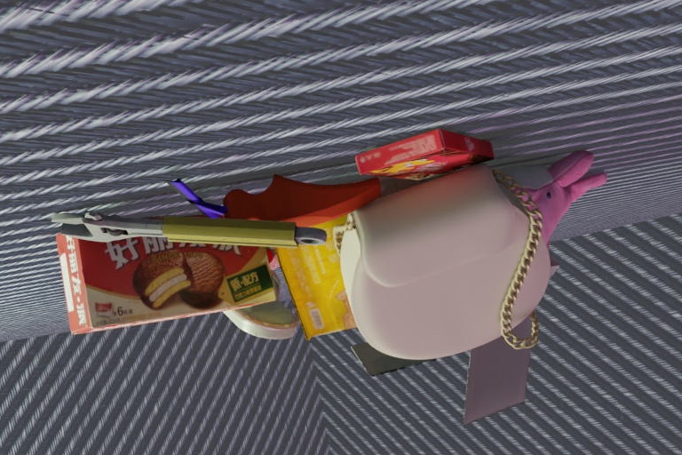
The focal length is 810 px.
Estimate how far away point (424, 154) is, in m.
0.776
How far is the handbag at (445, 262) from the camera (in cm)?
84.9
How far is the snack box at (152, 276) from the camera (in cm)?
92.7
